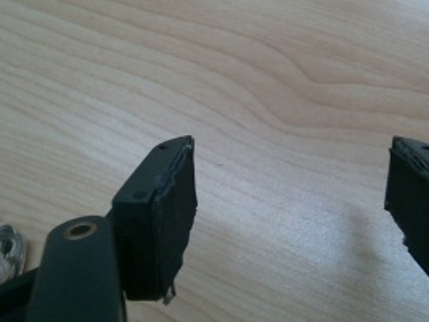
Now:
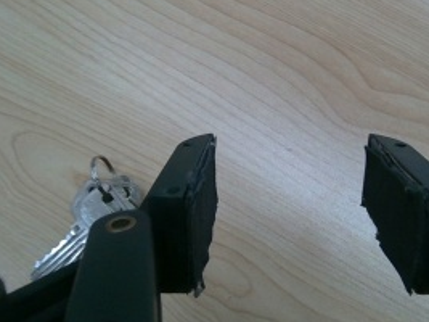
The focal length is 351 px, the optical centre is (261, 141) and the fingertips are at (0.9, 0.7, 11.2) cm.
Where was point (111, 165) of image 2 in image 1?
out of view
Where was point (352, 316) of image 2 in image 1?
out of view
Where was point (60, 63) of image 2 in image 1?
out of view
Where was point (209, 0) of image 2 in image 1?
[121, 16]
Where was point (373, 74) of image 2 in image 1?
[313, 66]
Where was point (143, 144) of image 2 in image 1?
[37, 183]
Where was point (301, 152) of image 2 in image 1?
[234, 166]
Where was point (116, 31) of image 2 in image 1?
[13, 60]
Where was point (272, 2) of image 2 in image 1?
[192, 8]
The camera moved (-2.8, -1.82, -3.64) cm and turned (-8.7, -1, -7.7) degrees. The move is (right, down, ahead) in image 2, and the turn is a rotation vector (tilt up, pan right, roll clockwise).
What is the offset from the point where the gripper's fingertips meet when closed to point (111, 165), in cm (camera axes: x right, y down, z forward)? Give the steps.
Match in image 1: out of view, so can't triangulate
Depth ~ 17.5 cm
Right of the camera = (x - centre x) * depth / focal length = (111 - 261) * 17.5 / 351 = -7.5 cm
Down from the camera = (y - centre y) * depth / focal length = (165 - 141) * 17.5 / 351 = 1.2 cm
Offset = (right, down, depth) - fingertips = (-7.5, 1.2, 17.5) - (0.9, 0.7, 11.2) = (-8.4, 0.5, 6.3) cm
If I closed now, would that point be between the fingertips? no
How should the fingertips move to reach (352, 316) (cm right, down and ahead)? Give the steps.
Match in image 1: out of view, so can't triangulate
Depth ~ 15.1 cm
Right of the camera = (x - centre x) * depth / focal length = (352 - 261) * 15.1 / 351 = 3.9 cm
Down from the camera = (y - centre y) * depth / focal length = (316 - 141) * 15.1 / 351 = 7.5 cm
Offset = (right, down, depth) - fingertips = (3.9, 7.5, 15.1) - (0.9, 0.7, 11.2) = (3.0, 6.8, 3.9) cm
If I closed now, would that point be between the fingertips? no
